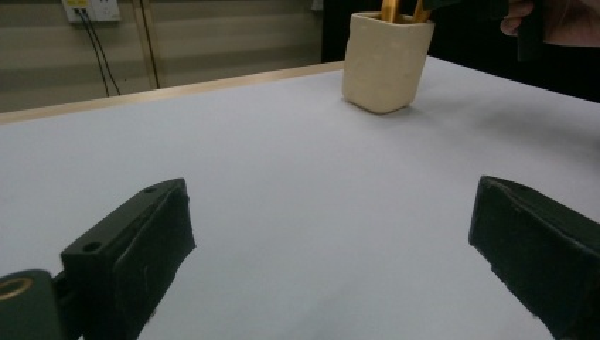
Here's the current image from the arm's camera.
Operator: Need depth of the cup at (385, 60) from the camera. In cm, please. No need to be exact.
Robot: 35 cm
Operator: Before the grasp: does the cup at (385, 60) fit within a 6 cm grip aperture? Yes or no?
Robot: no
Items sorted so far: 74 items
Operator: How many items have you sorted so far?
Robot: I have sorted 74 items so far.
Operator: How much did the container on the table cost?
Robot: I can't tell its price from a photo.
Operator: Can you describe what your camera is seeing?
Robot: Two dark gripper fingers reach over a white tabletop, with a cream-coloured holder near the far edge and part of a hand at the upper right.
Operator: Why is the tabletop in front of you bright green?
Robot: It isn't green; it's white.
